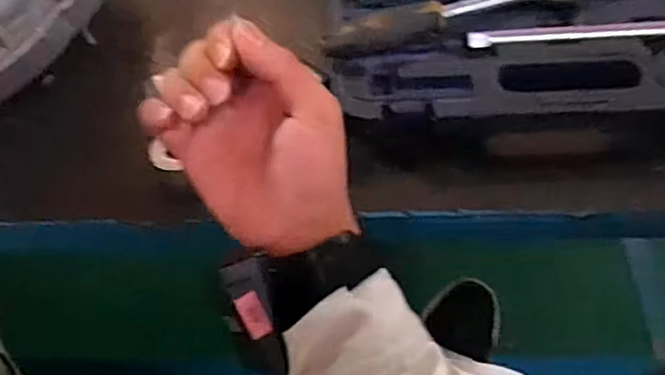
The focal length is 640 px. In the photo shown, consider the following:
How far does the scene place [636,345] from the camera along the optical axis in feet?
3.110

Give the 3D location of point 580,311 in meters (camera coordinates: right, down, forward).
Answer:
(0.387, 0.198, 1.054)

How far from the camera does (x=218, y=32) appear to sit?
13.12 inches

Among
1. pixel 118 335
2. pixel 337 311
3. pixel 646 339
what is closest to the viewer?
pixel 337 311

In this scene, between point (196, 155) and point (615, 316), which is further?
point (615, 316)

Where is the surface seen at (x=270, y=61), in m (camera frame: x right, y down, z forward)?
(-0.032, -0.063, 0.329)

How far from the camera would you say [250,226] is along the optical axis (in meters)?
0.358

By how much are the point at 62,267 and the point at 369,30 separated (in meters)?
0.508

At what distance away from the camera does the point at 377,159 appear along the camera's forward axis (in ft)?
1.919

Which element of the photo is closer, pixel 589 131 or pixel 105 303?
pixel 589 131

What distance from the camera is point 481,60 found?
546mm

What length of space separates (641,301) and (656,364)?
86mm

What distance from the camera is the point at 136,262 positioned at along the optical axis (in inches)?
30.49

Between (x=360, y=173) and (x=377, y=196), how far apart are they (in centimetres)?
2.8

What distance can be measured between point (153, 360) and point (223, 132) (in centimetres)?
49.6

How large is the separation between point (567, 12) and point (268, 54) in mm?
340

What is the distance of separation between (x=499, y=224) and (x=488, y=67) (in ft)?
0.412

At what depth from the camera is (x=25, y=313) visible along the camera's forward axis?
2.607ft

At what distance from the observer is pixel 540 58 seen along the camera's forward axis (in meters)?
0.542

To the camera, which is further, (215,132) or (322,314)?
(215,132)

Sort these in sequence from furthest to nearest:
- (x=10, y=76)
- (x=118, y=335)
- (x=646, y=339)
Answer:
(x=646, y=339)
(x=118, y=335)
(x=10, y=76)

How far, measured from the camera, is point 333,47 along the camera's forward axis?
0.537 meters

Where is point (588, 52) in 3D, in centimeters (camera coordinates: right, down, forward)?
(19.8, -10.4, 54.1)
